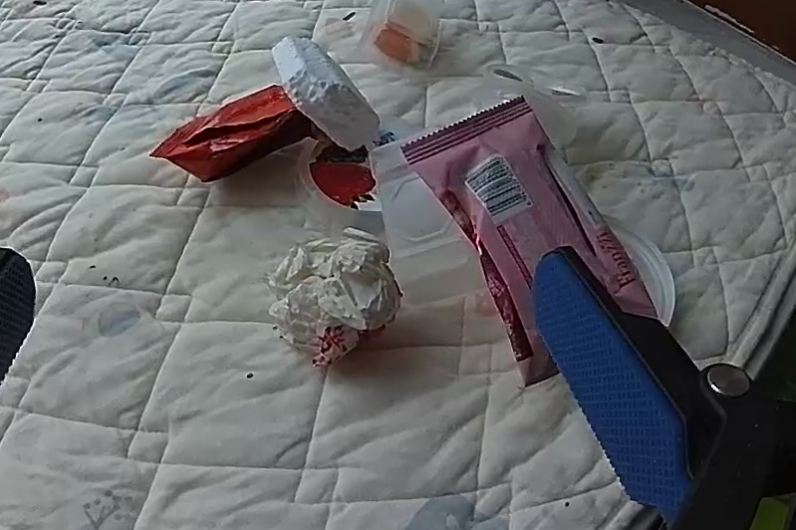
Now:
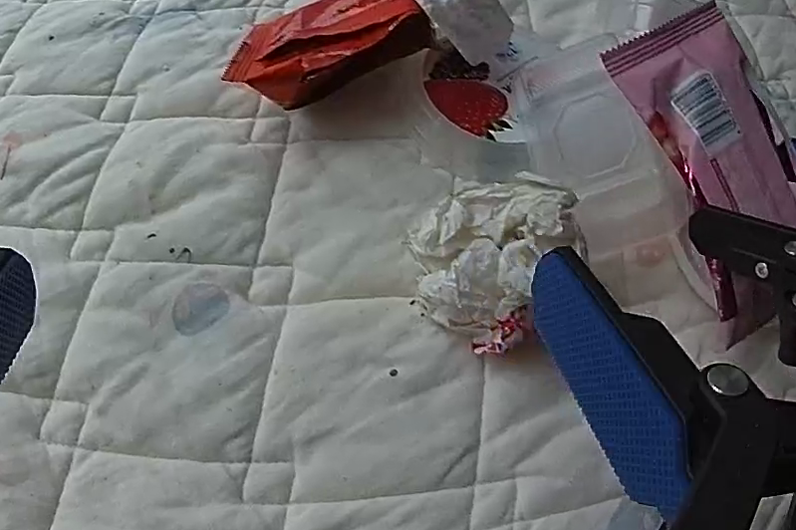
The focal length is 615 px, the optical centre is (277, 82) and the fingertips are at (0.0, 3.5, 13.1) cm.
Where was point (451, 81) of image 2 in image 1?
[333, 163]
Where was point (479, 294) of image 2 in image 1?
[307, 316]
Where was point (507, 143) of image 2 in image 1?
[367, 212]
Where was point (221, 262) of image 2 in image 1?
[139, 288]
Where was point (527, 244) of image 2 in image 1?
[336, 279]
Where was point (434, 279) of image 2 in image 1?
[277, 304]
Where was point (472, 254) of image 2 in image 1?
[303, 286]
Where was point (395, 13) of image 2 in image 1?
[284, 109]
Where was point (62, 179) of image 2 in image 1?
[34, 224]
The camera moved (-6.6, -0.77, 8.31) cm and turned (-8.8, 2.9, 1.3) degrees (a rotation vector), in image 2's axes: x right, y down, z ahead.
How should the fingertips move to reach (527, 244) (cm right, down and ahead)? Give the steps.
In image 1: (336, 279)
Lens distortion: too large to triangulate
Estimated depth ≈ 17.8 cm
Right of the camera ≈ 7.9 cm
Down from the camera ≈ 5.1 cm
Offset = (right, down, depth) - fingertips = (7.9, 5.1, 17.8) - (0.0, 3.5, 13.1) = (7.9, 1.6, 4.7) cm
Is that point where the fingertips would close? no
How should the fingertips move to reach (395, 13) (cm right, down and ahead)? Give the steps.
In image 1: (284, 109)
Lens distortion: small
Without the rotation = (284, 109) rotated by (8.8, -2.9, -1.3) degrees = (252, 14)
Shift in x = 252 - 395 = -143 px
Pixels from centre = 252 - 277 = -25 px
Depth = (focal length · move right - pixels from centre · move ahead) / shift = (615 · (-6.6) - (-25) · 8.31) / (-143) = (-4059 - (-207.75)) / (-143) = -3851.25 / (-143) = 26.9 cm
Right of the camera = (x - centre x) · depth / focal length = (395 - 277) · 26.9 / 615 = 5.2 cm
Down from the camera = (y - centre y) · depth / focal length = (13 - 82) · 26.9 / 615 = -3.0 cm
Offset = (right, down, depth) - fingertips = (5.2, -3.0, 26.9) - (0.0, 3.5, 13.1) = (5.2, -6.5, 13.8) cm
Is that point where the fingertips would close? no
